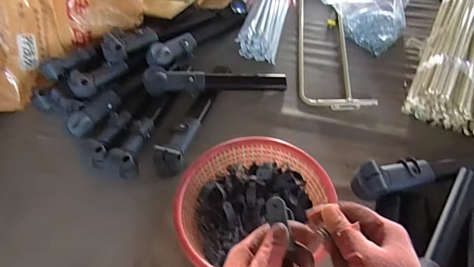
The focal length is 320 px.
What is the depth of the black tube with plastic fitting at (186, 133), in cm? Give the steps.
Endpoints: (202, 93), (163, 178)
Real span ≈ 23.4 cm
Span in the image = sqrt((202 - 163)^2 + (178 - 93)^2) = 94 px
Distance from the camera = focal length * real span / span in the image = 320 * 23.4 / 94 = 79.7 cm
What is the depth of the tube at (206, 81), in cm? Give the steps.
Endpoints: (142, 80), (286, 80)
Real span ≈ 40.1 cm
Span in the image = 286 - 142 = 144 px
Distance from the camera = focal length * real span / span in the image = 320 * 40.1 / 144 = 89.1 cm
